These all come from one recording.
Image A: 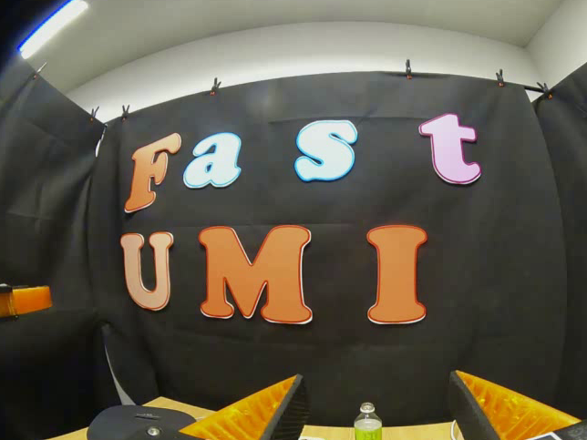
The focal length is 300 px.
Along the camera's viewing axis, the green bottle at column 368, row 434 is 43.9 centimetres out.
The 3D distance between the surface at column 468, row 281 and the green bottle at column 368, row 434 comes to 53.7 centimetres.
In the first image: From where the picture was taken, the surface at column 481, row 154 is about 76.2 centimetres away.
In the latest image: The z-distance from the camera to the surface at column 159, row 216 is 99.2 centimetres.
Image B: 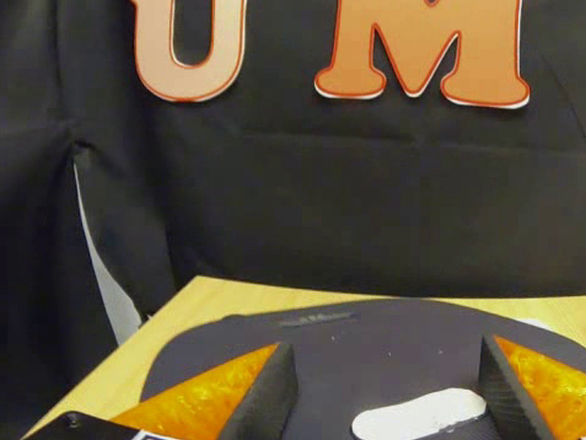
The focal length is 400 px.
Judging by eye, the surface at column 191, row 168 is 78.6 centimetres from the camera.
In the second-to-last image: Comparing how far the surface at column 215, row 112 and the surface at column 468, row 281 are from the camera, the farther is the surface at column 215, row 112.
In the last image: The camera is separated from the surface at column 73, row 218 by 87.5 centimetres.
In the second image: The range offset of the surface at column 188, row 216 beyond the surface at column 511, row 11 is 38.5 centimetres.
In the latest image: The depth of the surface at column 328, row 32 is 58.2 centimetres.
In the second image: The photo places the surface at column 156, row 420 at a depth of 9.9 centimetres.
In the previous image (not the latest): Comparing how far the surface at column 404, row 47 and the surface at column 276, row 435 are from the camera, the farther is the surface at column 404, row 47.
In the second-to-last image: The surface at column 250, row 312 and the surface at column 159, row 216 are 51.4 centimetres apart.
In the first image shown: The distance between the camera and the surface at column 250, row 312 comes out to 82.1 centimetres.
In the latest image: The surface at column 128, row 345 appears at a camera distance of 55.9 centimetres.
